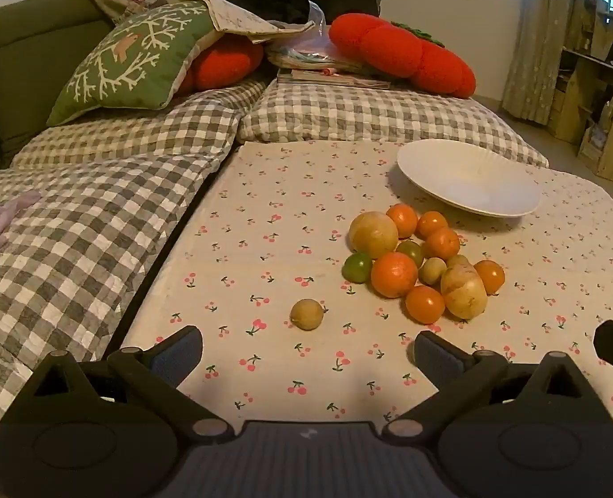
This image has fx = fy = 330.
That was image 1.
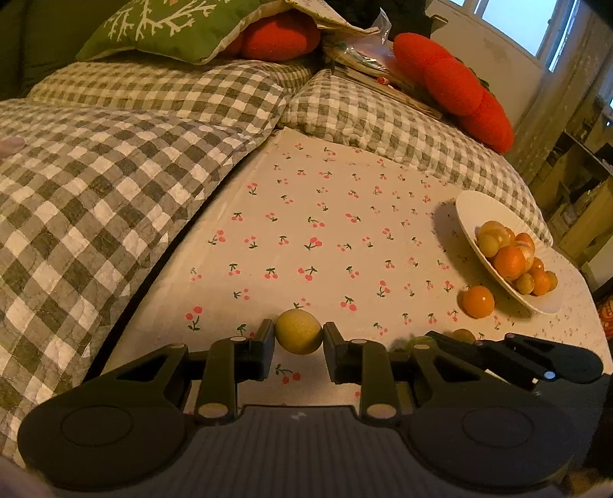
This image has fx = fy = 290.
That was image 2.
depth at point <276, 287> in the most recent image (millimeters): 219
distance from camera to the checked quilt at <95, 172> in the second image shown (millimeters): 165
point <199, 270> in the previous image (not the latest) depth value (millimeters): 318
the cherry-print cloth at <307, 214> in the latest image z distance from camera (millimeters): 283
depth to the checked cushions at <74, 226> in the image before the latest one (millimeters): 269
